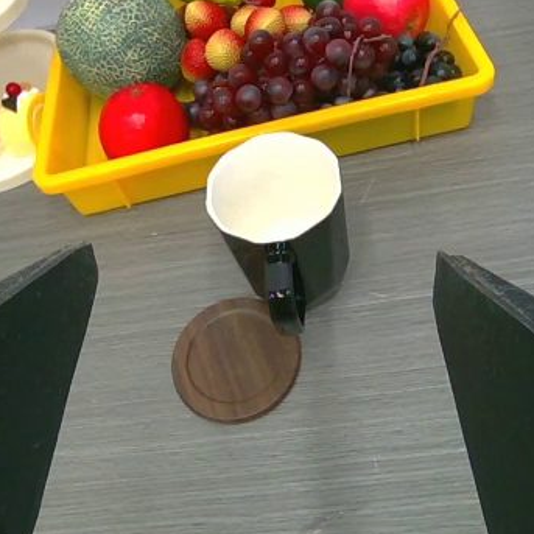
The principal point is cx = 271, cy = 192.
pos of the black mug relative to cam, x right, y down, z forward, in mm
(2, -2, 383)
